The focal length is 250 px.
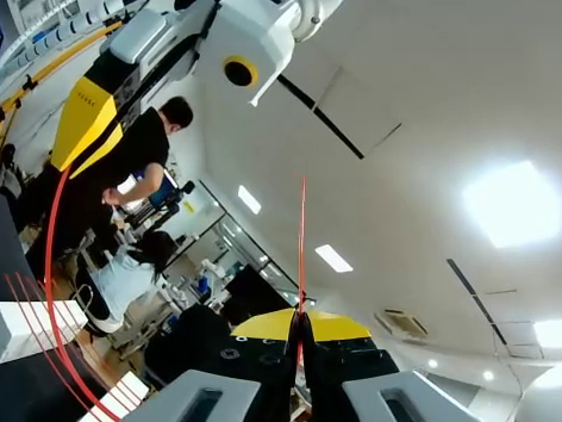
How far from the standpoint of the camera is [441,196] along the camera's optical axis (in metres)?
1.607

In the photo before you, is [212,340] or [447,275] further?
[447,275]

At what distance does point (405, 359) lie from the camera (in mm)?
4404

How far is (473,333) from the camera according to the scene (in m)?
2.244

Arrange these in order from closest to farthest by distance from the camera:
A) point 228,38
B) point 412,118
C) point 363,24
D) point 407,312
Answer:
point 228,38, point 363,24, point 412,118, point 407,312

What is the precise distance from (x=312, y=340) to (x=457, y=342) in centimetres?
410.0

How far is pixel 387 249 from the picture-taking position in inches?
102.71

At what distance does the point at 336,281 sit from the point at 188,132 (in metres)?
3.757

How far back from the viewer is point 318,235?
3.693 meters

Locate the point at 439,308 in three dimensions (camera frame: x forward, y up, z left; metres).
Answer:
(2.509, -1.243, -1.951)

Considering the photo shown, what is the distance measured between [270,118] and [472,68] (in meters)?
2.070

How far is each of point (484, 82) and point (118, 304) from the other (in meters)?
2.261

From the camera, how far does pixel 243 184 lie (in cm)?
461.5

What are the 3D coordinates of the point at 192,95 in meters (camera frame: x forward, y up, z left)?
(3.307, 1.689, 1.354)

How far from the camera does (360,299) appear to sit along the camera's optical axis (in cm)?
420.0

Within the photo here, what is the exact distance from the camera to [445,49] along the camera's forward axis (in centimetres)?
90.8

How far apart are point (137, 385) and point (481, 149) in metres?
1.860

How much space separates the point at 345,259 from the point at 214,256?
3.019 m

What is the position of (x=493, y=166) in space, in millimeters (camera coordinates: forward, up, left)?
(1114, 265, -1297)

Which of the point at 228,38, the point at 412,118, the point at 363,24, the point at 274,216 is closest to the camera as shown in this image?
the point at 228,38

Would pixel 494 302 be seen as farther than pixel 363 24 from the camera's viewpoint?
Yes

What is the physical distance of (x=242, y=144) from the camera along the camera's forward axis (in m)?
3.572

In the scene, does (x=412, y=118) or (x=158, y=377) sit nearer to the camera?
(x=158, y=377)
